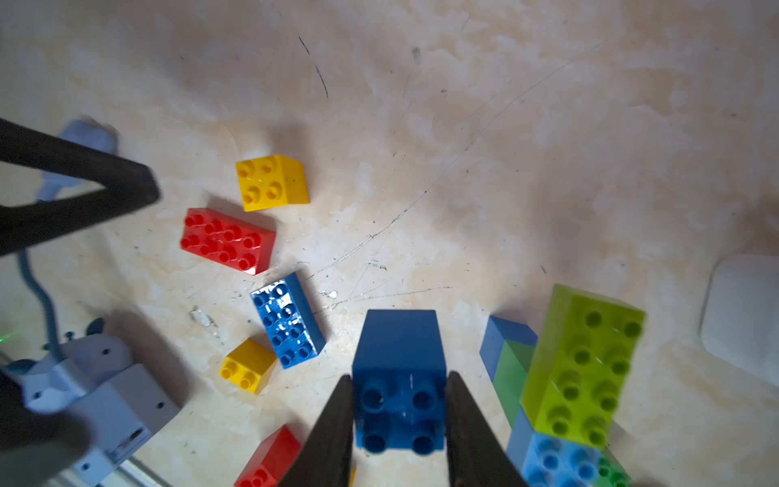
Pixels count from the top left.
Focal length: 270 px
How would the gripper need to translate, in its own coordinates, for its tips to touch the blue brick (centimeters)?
Go 0.2 centimeters right, 0.9 centimeters up and 0.1 centimeters back.

